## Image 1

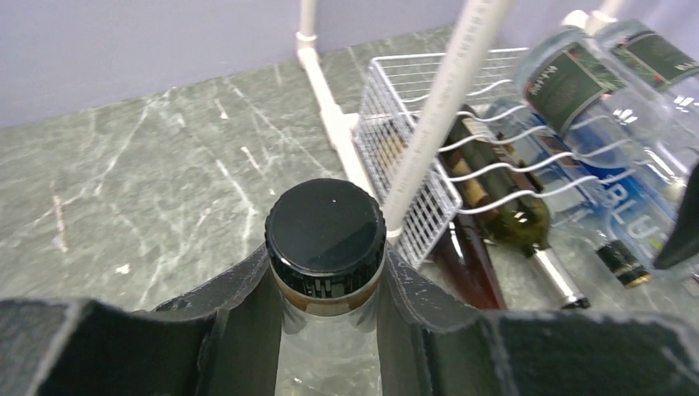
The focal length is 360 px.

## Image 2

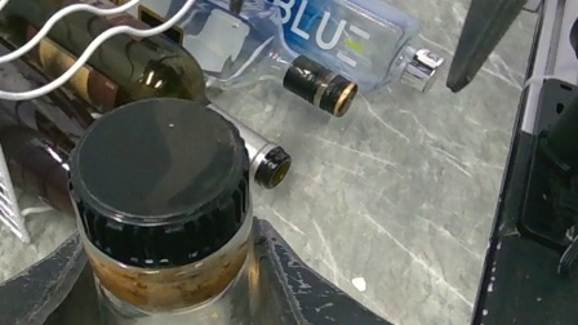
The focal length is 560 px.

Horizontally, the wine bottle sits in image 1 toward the right.
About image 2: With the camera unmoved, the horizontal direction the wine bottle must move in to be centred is right.
